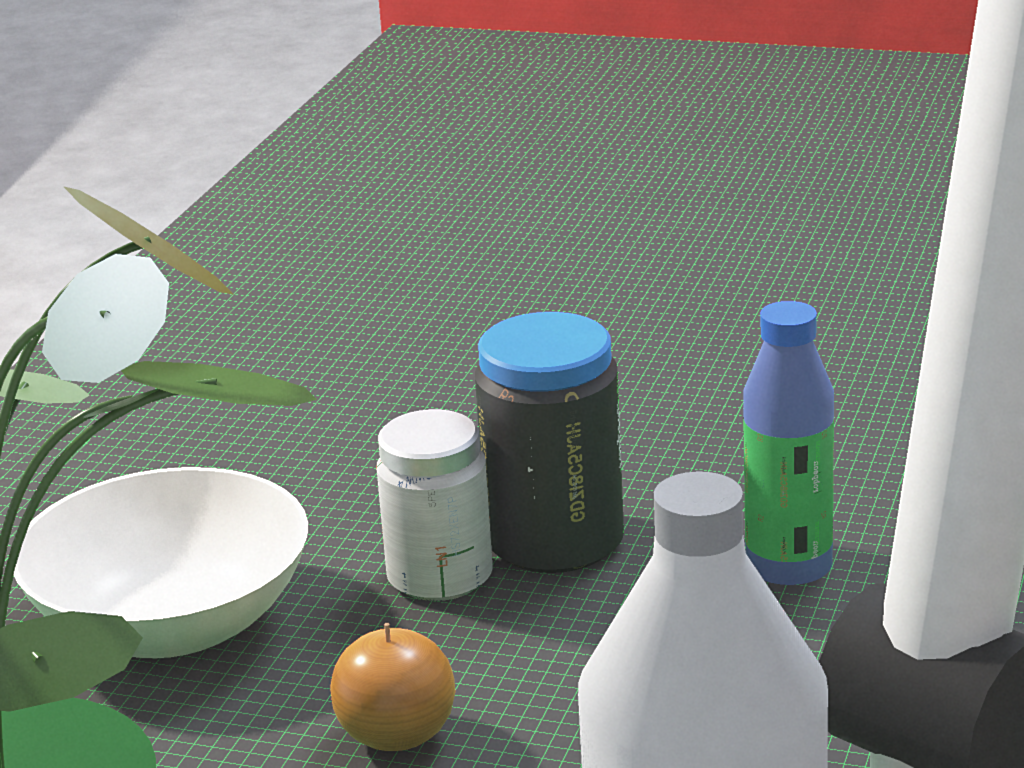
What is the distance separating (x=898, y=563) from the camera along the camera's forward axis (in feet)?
3.29

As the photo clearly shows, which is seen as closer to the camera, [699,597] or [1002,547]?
[699,597]

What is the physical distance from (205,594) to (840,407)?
43.3cm

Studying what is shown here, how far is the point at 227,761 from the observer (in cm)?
119.4

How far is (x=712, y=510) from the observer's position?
77.9 cm

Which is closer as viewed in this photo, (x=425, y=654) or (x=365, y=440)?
(x=425, y=654)

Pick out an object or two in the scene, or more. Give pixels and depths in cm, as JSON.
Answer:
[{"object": "jar", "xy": [550, 441], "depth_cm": 129.3}, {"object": "bottle", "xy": [789, 451], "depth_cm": 127.5}]

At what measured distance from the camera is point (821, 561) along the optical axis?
1314 millimetres

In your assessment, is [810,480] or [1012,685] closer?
[1012,685]

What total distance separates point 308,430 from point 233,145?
2.27m

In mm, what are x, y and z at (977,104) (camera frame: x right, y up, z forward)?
(187, 112, 938)

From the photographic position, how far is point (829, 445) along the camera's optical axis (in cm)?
128.6

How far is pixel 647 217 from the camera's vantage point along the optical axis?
70.51 inches

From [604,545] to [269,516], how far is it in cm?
19.3

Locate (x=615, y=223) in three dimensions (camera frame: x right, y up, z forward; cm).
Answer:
(7.9, 12.3, 178.4)

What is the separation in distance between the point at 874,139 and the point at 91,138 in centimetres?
212.6

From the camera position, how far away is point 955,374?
37.89 inches

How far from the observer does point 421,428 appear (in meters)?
1.30
